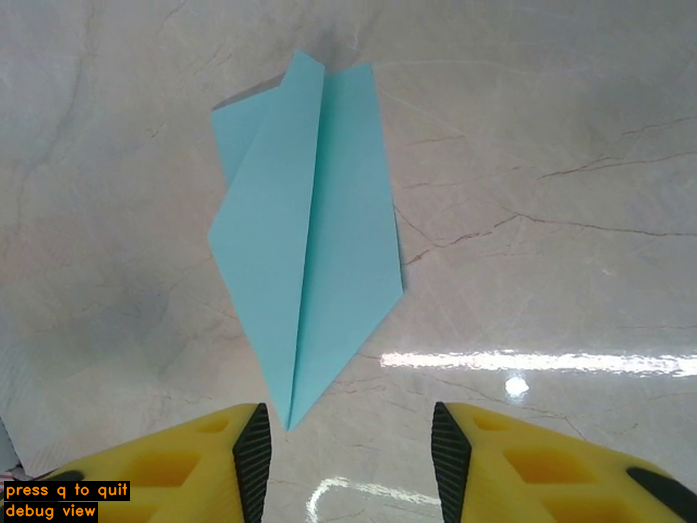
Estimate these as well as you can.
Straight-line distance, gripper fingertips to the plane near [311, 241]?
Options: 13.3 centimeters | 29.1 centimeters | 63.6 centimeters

13.3 centimeters

